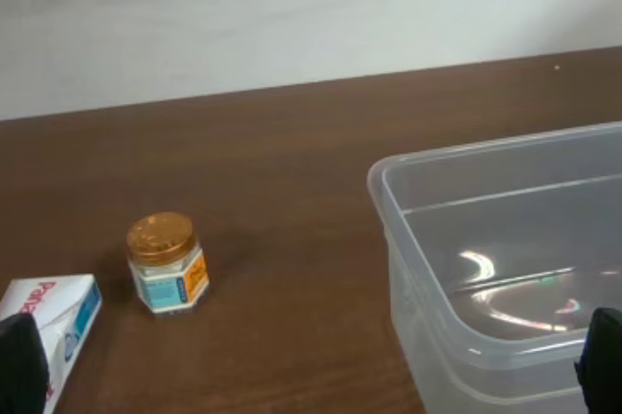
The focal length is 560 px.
1. Trimming one side off the image so that the jar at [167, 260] stays in, which side goes, the left or right?
right
2. To spot the jar near the beginning of an edge-to-edge sweep of the photo, should the sweep begin at the right or left edge?
left
